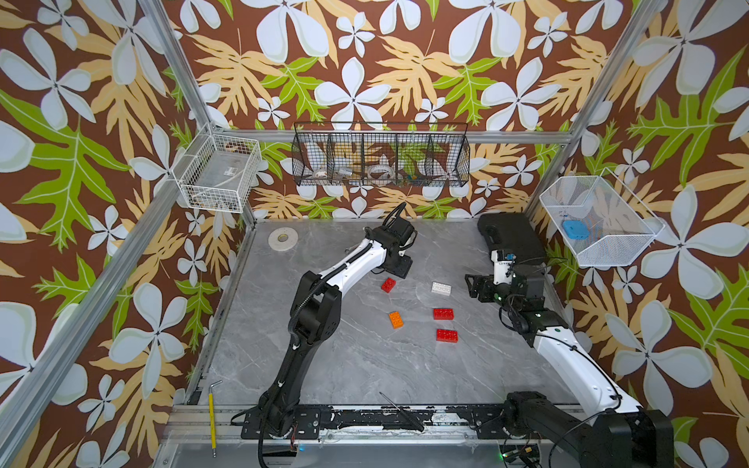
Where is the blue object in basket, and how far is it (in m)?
(576, 229), 0.836 m
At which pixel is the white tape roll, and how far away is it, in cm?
(281, 238), 115.7 cm
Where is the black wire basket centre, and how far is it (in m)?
(364, 153), 0.983 m
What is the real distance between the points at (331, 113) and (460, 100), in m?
0.40
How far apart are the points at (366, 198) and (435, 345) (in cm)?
62.7
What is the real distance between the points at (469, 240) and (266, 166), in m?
0.84
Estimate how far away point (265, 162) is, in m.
1.05
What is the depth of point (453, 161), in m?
1.00
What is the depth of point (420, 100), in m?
0.87
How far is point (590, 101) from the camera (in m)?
0.86
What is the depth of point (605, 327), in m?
0.83
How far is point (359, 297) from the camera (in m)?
1.00
